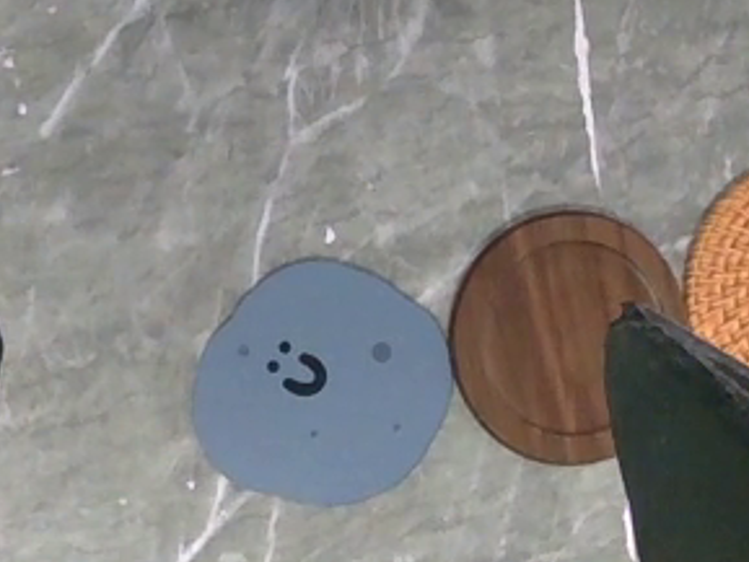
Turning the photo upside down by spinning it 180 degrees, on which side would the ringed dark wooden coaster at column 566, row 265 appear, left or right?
left

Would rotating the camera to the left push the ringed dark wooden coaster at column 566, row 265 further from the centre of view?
yes

